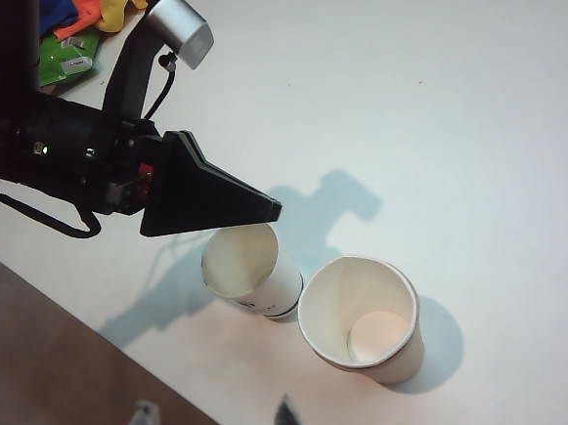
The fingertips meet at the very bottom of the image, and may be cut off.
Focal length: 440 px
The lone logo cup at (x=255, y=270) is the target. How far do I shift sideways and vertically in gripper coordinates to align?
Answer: left 0.2 cm; down 16.8 cm
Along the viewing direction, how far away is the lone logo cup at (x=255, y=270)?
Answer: 42.0 cm
